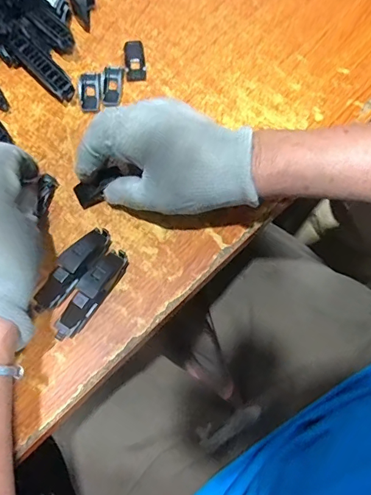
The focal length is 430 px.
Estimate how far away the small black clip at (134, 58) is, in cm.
40.4
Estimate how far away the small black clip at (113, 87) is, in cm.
39.3
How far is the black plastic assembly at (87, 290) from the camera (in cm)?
33.6
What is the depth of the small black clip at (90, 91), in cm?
39.1
